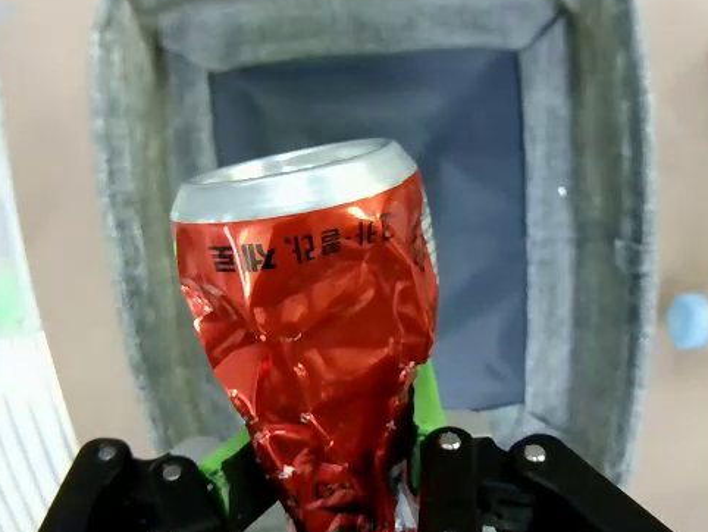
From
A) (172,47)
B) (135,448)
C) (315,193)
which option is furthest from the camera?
(135,448)

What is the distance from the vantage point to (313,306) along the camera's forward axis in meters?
0.094

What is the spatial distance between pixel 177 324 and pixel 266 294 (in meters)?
0.195

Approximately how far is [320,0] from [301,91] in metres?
0.048

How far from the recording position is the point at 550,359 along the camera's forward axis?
0.292m

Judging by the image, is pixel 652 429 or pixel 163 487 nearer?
pixel 163 487

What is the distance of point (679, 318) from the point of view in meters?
0.273

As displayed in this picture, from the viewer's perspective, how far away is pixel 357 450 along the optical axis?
0.105 m

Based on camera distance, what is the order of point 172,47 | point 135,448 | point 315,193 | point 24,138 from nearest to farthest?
point 315,193 < point 172,47 < point 24,138 < point 135,448

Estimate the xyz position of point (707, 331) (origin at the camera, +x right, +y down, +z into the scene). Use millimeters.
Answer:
(205, 39, 264)

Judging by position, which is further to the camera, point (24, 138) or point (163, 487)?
point (24, 138)

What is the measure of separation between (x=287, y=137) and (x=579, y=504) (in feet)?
0.740

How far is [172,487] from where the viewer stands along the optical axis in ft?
0.316

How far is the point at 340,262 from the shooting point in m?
0.092

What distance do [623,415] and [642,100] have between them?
14.4 centimetres

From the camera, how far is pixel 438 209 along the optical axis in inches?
10.95

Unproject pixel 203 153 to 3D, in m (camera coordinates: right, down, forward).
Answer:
(-0.078, -0.058, 0.266)

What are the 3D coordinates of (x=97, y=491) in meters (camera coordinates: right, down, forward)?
(-0.050, 0.045, 0.092)

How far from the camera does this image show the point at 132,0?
0.193m

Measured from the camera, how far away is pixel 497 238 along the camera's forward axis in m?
0.281

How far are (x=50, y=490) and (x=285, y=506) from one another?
50.7cm

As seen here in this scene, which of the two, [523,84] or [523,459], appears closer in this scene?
[523,459]
